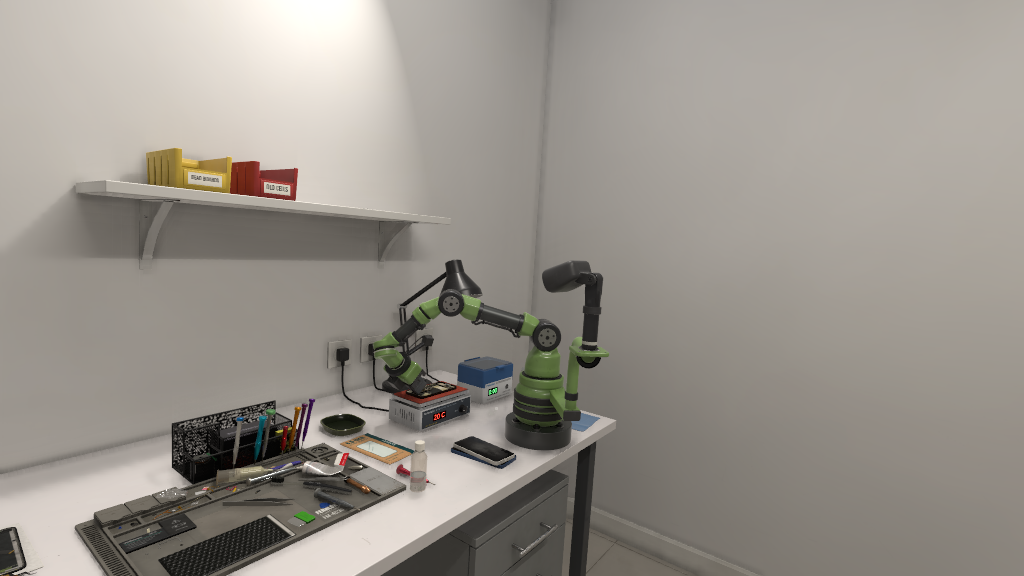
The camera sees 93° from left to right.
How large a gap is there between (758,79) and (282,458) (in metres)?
1.925

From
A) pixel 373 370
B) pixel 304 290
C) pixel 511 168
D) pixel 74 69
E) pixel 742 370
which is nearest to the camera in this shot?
pixel 74 69

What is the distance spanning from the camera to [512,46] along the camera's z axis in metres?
2.080

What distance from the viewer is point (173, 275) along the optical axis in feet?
3.822

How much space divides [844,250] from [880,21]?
0.729 meters

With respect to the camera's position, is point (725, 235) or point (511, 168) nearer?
point (725, 235)

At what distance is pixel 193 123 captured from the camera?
116.5 centimetres

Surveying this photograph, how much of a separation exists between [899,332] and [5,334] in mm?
2295

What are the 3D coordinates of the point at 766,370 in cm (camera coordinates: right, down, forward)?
(93.0, 30.1, 179.0)

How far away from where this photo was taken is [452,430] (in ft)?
4.328

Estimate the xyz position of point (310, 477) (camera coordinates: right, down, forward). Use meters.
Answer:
(-0.418, 0.393, 1.015)

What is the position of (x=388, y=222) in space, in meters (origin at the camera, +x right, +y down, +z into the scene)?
(-0.417, -0.221, 1.655)

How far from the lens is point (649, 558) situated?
2046mm

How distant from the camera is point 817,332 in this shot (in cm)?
169.1

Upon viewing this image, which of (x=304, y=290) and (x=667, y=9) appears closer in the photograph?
(x=304, y=290)

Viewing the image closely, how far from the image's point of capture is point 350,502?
0.931 metres

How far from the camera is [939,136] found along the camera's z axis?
1.483 m

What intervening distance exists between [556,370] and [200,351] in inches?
35.39

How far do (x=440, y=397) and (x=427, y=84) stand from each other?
1092 millimetres

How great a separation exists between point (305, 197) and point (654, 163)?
134.6 cm

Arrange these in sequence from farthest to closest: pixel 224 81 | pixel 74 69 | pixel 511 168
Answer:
pixel 511 168, pixel 224 81, pixel 74 69

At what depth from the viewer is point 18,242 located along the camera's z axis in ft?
3.115

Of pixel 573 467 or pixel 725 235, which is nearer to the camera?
pixel 725 235
